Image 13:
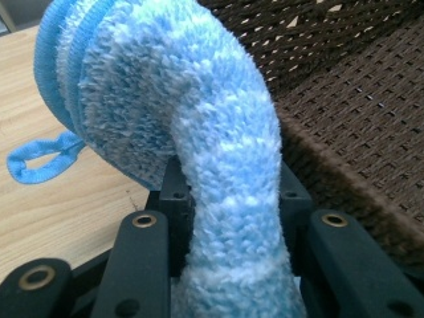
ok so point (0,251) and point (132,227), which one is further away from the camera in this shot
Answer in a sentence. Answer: That would be point (0,251).
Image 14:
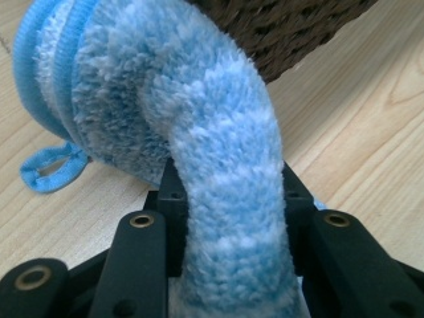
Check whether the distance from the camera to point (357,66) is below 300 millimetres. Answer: yes
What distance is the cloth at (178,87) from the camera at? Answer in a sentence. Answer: I'd say 70 millimetres.
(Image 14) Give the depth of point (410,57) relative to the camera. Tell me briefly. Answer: Looks like 170 millimetres.
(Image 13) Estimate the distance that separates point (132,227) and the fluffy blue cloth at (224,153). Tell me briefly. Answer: Just about 29 millimetres.
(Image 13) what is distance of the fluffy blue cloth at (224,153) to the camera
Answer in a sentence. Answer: It's about 74 millimetres away.
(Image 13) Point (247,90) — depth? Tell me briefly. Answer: Somewhere near 76 millimetres.
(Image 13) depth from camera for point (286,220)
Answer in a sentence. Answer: The depth is 80 millimetres.
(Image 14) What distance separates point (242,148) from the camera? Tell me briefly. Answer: 71 millimetres or so.
